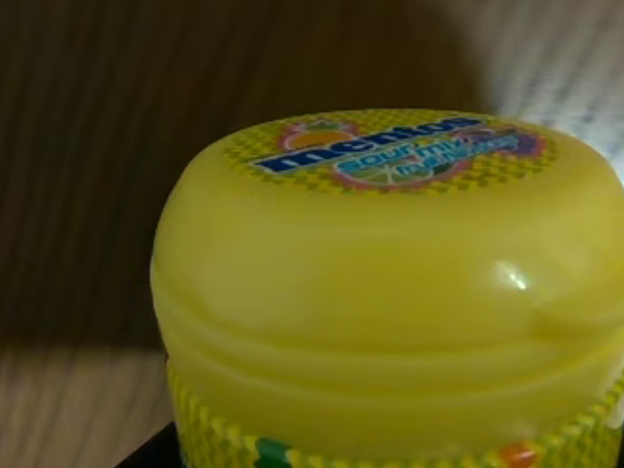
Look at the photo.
Q: The spot at pixel (581, 349) is it farther from camera than the spot at pixel (120, 42)?
A: No
Q: What's the length of the vector from the spot at pixel (120, 42) to the spot at pixel (377, 145)? I need it in m.
A: roughly 0.045 m
Q: closer to camera: the spot at pixel (514, 186) or the spot at pixel (45, 141)?
A: the spot at pixel (514, 186)
Q: Looking at this photo, what's the depth of the spot at pixel (377, 145)? I need it in m.
A: 0.077 m, roughly.
Q: Taking 0.11 m as the threshold, is the spot at pixel (364, 128) beyond it from the camera?
A: No
Q: Distance of the spot at pixel (476, 57) from the lens? I need it in m.
A: Roughly 0.093 m from the viewpoint.
Q: Based on this photo, what's the distance between the spot at pixel (514, 186) and the spot at pixel (364, 128)? I need it in m.
A: It's about 0.026 m.
